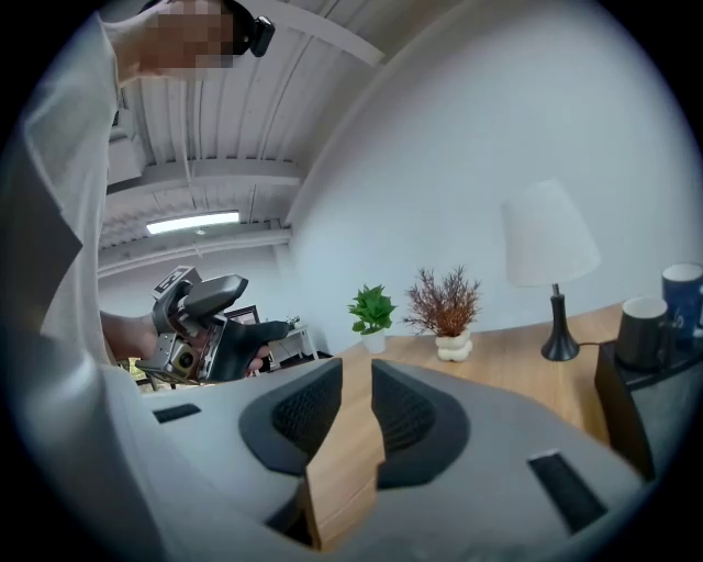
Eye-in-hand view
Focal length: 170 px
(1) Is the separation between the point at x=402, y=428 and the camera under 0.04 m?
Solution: no
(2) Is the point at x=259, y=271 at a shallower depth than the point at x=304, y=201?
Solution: no
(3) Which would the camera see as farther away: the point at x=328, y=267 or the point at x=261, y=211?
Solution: point at x=261, y=211
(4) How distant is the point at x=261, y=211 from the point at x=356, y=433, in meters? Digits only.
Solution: 3.60
